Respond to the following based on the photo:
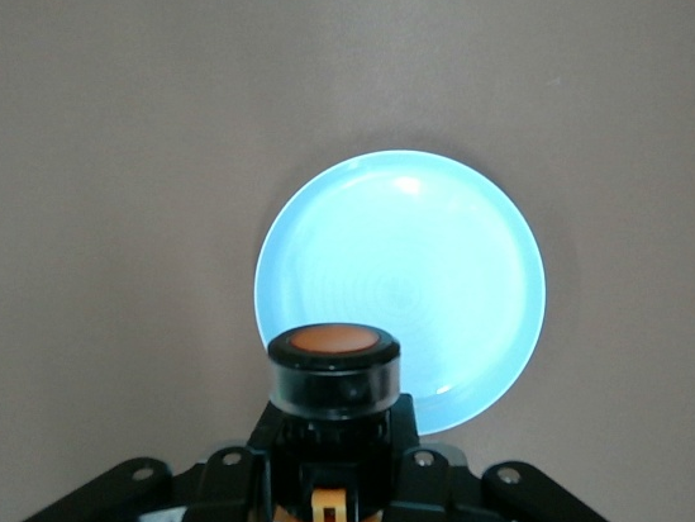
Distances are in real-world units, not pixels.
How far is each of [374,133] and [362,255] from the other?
8.0 cm

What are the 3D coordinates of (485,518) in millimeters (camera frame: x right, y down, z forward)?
(30, 55, 105)

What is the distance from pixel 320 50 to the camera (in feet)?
1.03

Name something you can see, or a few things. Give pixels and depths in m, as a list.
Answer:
- blue plate (469, 273): 0.321 m

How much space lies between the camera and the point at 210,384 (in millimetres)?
347

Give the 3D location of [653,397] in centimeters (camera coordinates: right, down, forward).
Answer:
(21.3, 9.5, 33.0)

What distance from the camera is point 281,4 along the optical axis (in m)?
0.31

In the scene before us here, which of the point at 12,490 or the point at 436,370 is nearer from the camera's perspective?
the point at 436,370

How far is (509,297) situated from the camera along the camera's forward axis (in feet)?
1.05

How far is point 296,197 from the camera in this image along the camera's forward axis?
308 millimetres

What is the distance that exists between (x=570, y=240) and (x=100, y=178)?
12.46 inches

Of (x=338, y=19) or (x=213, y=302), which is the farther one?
(x=213, y=302)

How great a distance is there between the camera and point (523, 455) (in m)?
0.34

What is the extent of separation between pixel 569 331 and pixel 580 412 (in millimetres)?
59

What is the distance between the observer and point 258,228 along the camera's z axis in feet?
1.09

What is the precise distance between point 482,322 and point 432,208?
84mm

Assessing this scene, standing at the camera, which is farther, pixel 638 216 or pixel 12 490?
pixel 12 490

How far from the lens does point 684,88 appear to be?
302mm
